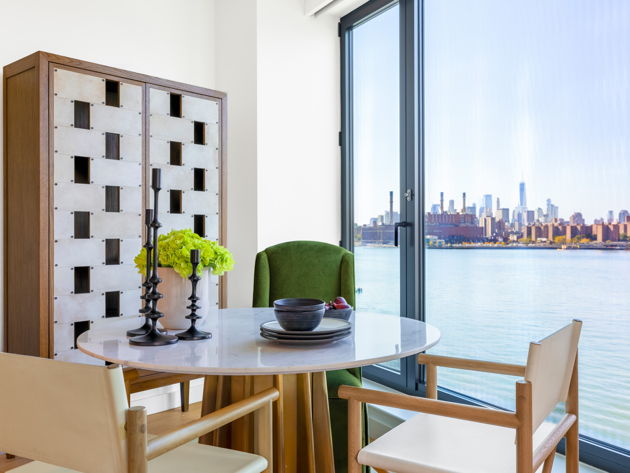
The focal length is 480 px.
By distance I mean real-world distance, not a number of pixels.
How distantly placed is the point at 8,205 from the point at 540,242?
103 inches

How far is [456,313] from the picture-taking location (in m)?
2.51

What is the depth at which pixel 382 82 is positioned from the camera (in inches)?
118

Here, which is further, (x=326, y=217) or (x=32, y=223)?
(x=326, y=217)

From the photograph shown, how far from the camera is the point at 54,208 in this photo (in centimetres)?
231

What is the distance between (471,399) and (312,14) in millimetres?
2612

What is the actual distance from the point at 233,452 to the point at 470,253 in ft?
5.23

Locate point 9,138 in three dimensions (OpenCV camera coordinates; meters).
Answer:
(-1.57, -0.50, 2.51)

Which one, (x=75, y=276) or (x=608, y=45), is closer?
(x=608, y=45)

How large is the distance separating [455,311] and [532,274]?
517 millimetres

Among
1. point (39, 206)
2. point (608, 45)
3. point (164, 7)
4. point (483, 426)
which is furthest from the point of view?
point (164, 7)

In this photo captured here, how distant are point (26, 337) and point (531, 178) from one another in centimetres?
251

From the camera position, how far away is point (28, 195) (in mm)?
2363

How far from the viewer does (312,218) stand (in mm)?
3281

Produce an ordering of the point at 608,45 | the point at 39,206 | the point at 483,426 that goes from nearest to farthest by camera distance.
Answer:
the point at 483,426, the point at 608,45, the point at 39,206

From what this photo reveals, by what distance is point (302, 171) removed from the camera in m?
3.25

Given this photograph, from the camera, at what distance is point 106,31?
2.94 metres

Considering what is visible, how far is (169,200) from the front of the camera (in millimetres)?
2779

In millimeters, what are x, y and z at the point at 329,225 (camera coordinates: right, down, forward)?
(103, -75, 3348)

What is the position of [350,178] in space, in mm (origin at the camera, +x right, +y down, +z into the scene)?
(248, -401, 3330)

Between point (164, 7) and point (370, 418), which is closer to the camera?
point (370, 418)

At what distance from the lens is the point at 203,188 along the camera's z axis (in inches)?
114

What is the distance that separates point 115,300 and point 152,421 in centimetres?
75
